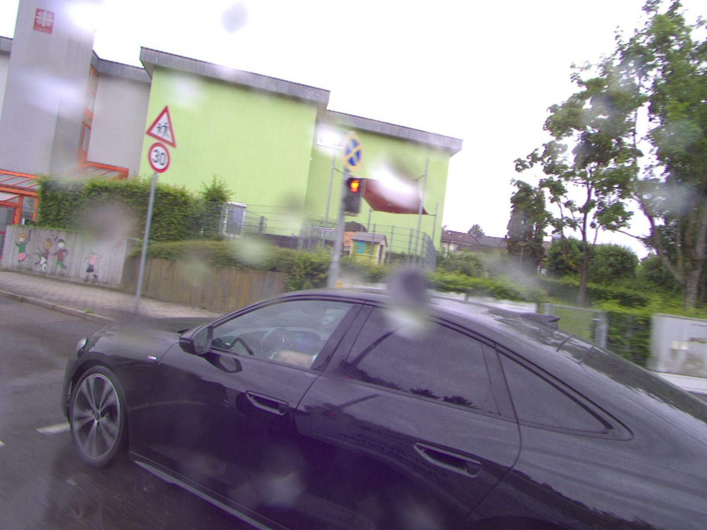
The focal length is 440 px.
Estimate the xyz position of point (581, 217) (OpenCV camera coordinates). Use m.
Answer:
(11.16, -2.24, 20.99)

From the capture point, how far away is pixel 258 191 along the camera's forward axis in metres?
24.2

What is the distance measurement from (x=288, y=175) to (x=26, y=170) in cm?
1208

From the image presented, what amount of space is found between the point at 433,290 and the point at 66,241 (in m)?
11.3

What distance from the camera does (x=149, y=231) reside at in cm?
1369

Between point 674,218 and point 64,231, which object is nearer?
point 64,231

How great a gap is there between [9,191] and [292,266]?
15094 millimetres

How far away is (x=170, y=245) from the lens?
1218 centimetres

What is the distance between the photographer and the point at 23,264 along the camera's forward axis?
1421cm

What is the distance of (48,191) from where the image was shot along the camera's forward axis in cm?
1504

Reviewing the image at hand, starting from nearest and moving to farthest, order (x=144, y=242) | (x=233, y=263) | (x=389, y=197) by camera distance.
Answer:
(x=233, y=263) < (x=144, y=242) < (x=389, y=197)

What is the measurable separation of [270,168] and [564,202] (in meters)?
15.4

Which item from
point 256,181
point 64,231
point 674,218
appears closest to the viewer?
point 64,231

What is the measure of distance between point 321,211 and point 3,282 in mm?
18134

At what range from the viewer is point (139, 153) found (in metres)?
25.7

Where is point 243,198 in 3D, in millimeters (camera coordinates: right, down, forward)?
(-5988, -3489, 24051)

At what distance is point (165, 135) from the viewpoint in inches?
354

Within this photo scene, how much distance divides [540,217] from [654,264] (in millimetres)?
11694

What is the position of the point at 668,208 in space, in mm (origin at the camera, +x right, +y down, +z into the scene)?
(14275, -2480, 19333)

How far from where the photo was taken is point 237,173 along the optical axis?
78.8 ft

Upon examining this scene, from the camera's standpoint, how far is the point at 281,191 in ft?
80.2

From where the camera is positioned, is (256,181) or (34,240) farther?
(256,181)

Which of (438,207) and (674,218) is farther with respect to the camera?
(438,207)
